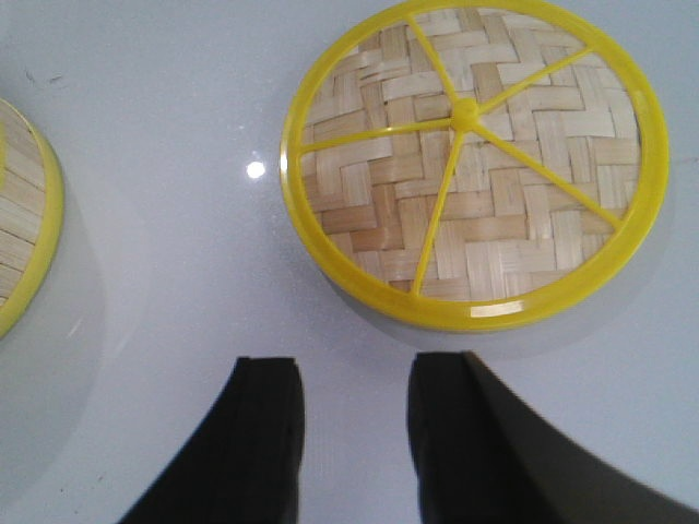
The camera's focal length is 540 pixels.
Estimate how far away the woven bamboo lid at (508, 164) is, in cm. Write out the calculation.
Physical size ≈ 21.5 cm
Endpoints: (282, 164), (666, 164)
Size in the image = 666 − 282 = 384 px
Distance from the camera = focal length × physical size ÷ size in the image = 540 × 21.5 ÷ 384 = 30.2 cm
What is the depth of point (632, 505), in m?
0.064
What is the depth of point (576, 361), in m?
0.287
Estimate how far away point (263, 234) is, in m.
0.336
